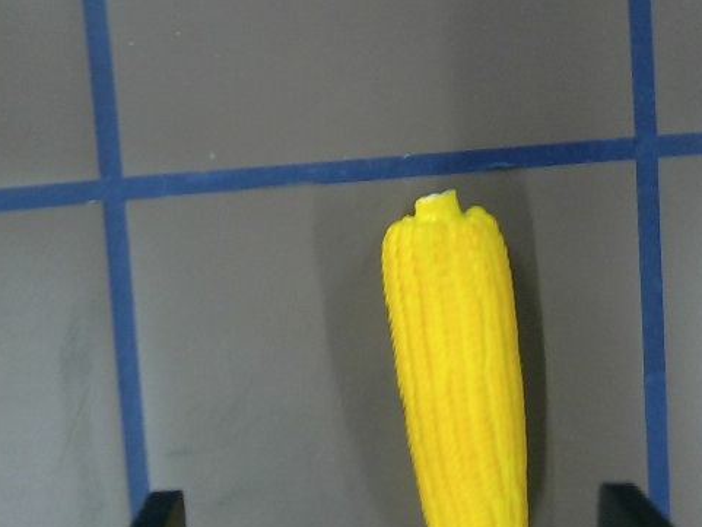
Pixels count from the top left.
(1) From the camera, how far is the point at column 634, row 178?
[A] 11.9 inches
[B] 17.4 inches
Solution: [A] 11.9 inches
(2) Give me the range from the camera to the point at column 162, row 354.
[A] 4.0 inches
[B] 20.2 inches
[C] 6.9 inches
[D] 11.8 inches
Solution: [D] 11.8 inches
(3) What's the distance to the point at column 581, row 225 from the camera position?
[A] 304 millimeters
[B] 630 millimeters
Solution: [A] 304 millimeters
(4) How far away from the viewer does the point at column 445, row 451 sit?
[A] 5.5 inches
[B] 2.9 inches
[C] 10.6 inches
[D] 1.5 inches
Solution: [C] 10.6 inches
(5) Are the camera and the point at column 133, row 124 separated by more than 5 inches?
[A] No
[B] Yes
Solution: [B] Yes
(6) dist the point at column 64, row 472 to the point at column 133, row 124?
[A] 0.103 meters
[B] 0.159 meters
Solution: [B] 0.159 meters
